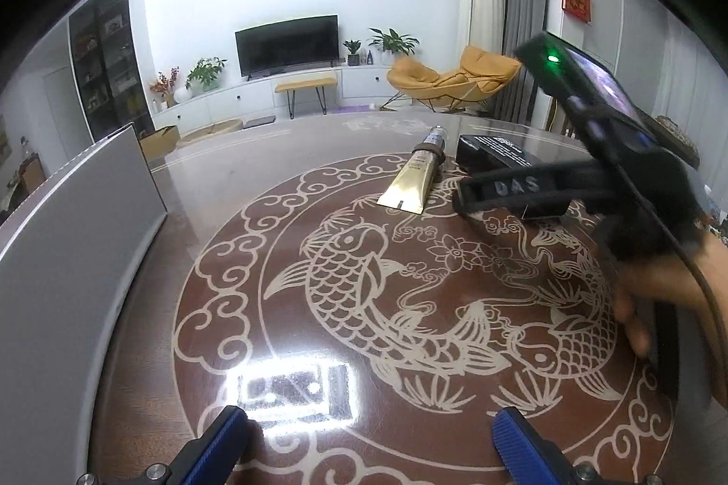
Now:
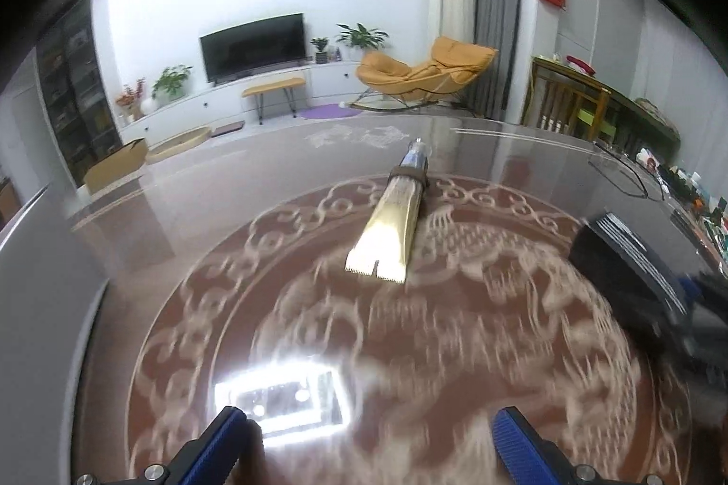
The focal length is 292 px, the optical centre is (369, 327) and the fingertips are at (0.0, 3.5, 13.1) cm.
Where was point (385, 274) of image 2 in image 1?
[407, 209]
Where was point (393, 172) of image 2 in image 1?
[416, 147]
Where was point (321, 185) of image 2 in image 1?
[358, 155]
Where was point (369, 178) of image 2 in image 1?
[397, 153]
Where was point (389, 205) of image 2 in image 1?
[411, 169]
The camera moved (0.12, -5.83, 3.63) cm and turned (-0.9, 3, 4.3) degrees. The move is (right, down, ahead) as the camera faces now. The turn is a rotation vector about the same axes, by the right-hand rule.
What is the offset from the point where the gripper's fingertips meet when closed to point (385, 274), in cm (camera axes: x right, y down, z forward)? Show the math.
Match in image 1: (407, 209)
Lens distortion: too large to triangulate
Depth by eye ≈ 15.9 cm
Right of the camera = (x - centre x) × depth / focal length = (385 - 369) × 15.9 / 292 = 0.9 cm
Down from the camera = (y - centre y) × depth / focal length = (274 - 327) × 15.9 / 292 = -2.9 cm
Offset = (right, down, depth) - fingertips = (0.9, -2.9, 15.9) - (0.0, 3.5, 13.1) = (0.9, -6.4, 2.8) cm
Between the fingers? no
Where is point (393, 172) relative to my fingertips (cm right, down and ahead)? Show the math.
Match in image 1: (416, 147)
Lens distortion: too large to triangulate
Depth by eye ≈ 19.4 cm
Right of the camera ≈ 1.8 cm
Down from the camera ≈ -11.4 cm
Offset = (right, down, depth) - fingertips = (1.8, -11.4, 19.4) - (0.0, 3.5, 13.1) = (1.8, -14.9, 6.3) cm
Between the fingers? no
